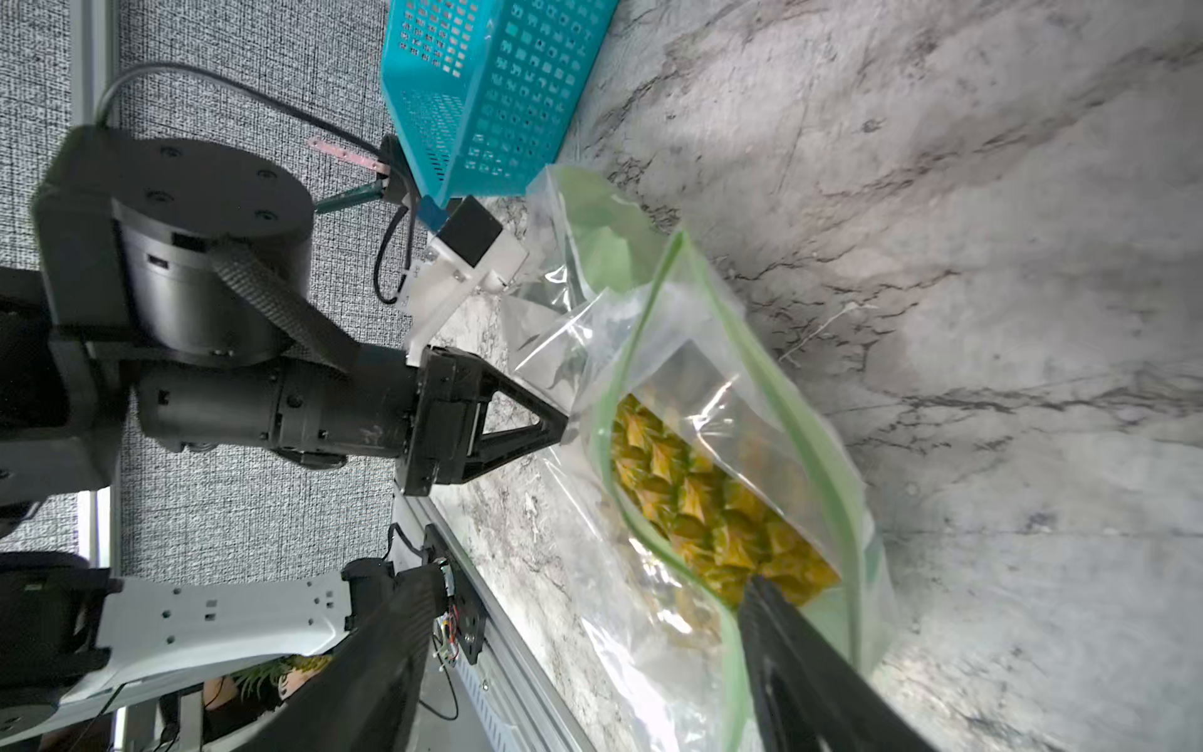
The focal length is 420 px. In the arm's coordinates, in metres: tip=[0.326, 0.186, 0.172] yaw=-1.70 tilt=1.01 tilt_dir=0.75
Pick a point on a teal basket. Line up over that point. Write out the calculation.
Teal basket: at (486, 66)
Going straight down, the gripper lands at: (858, 508)
Offset right in the picture ≈ -0.189 m
Offset up in the picture ≈ 0.273 m
Picture right, in the arm's axes = (cos(yaw), sin(yaw)) = (cos(-1.70), sin(-1.70)) = (-0.129, -0.992)
Picture up, in the arm's axes = (-sin(yaw), cos(yaw)) = (0.992, -0.129)
Move = offset right × picture right + offset up × picture up = -0.189 × (-0.129, -0.992) + 0.273 × (0.992, -0.129) = (0.295, 0.152) m
New position = tip + move = (0.326, 0.186) + (0.295, 0.152) = (0.621, 0.338) m
Length of the move = √(0.295² + 0.152²) = 0.332 m
Lined up before moving (within 0.02 m)? 0.332 ≥ 0.02, so no
